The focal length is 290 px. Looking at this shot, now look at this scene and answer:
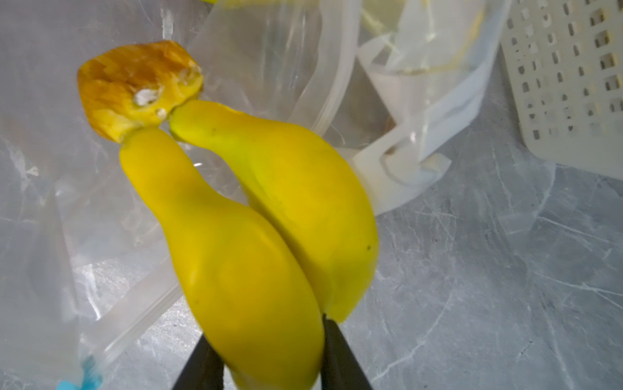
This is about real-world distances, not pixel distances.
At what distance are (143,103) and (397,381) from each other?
23.8 centimetres

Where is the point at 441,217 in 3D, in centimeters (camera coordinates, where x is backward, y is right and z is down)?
(-23.2, 9.4, 1.4)

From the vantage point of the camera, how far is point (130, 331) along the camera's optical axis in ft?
0.605

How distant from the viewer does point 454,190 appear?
234mm

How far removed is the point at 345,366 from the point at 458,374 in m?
0.208

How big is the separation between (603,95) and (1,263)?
353mm

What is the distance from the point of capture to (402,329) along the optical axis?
9.04 inches

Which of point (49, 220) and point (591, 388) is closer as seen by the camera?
point (49, 220)

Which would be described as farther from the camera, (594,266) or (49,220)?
(594,266)

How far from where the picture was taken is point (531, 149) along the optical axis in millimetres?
234

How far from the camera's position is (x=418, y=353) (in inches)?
9.19

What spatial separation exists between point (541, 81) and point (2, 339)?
37.4cm

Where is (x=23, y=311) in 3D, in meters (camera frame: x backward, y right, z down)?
(-0.168, -0.182, 0.069)

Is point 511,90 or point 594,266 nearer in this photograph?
point 511,90

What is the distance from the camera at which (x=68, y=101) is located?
0.545ft

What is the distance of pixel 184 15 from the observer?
180 millimetres

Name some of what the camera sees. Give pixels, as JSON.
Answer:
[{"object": "banana", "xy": [240, 267]}]

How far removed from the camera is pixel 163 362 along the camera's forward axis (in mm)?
191
